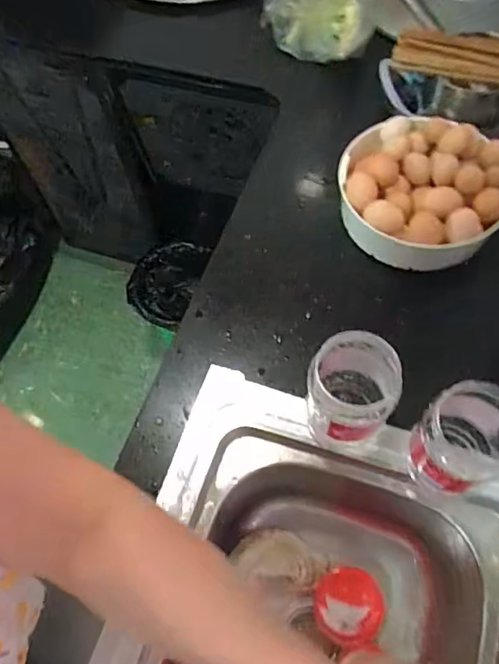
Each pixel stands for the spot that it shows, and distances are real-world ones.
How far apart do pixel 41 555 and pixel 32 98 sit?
43.11 inches

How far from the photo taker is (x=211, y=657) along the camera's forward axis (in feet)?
1.033

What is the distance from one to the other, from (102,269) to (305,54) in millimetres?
889

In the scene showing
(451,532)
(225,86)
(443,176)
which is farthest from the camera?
(225,86)

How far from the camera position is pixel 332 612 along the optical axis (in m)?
0.639

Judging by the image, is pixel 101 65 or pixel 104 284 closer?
pixel 101 65

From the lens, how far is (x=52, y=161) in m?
1.297

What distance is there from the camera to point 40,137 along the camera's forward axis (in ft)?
4.048

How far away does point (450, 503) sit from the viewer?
562mm

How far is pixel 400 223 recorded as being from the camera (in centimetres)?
64.3

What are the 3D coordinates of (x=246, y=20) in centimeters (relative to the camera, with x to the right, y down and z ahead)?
(-0.3, -52.2, 90.0)

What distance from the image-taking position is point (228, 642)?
1.016 feet

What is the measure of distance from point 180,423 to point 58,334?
1048 millimetres

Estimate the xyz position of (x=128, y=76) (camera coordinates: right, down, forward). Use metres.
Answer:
(-0.217, -0.458, 0.961)

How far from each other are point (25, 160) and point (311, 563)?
1220 mm

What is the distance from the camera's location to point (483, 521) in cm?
54.4

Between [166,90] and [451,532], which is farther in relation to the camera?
[166,90]

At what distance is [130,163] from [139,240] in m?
0.262

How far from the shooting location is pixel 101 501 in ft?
0.938

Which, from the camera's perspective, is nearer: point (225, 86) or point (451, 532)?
point (451, 532)

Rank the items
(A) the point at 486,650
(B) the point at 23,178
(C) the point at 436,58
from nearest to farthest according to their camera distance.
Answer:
(A) the point at 486,650
(C) the point at 436,58
(B) the point at 23,178

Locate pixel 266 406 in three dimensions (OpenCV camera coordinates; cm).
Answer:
(2.1, 9.2, 61.0)

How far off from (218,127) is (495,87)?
0.511 m
